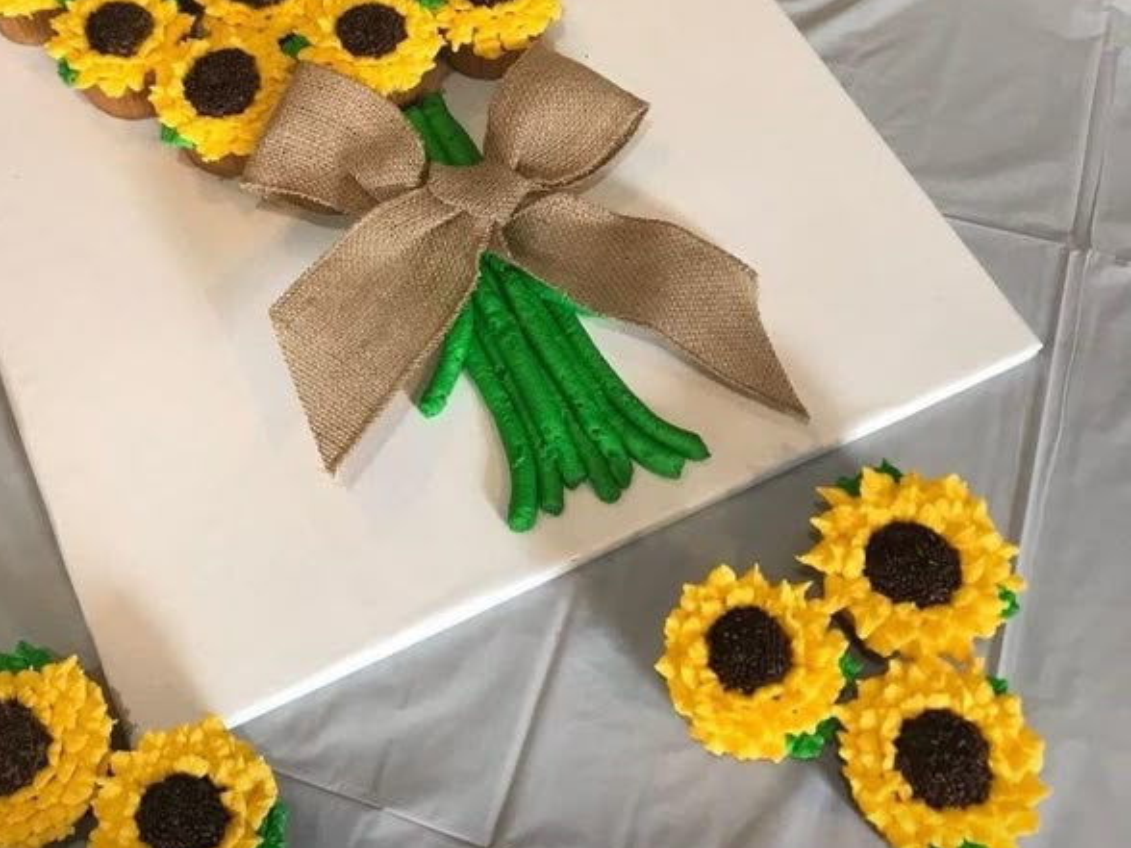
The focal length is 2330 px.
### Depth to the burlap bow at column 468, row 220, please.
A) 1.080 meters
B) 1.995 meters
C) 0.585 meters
A

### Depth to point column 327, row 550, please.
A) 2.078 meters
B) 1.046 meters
B

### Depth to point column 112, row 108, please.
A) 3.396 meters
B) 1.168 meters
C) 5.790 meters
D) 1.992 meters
B

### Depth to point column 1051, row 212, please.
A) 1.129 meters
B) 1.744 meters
A

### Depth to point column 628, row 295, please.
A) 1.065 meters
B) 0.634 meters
A

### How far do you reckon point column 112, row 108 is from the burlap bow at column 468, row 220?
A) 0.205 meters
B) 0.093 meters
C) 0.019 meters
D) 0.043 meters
A

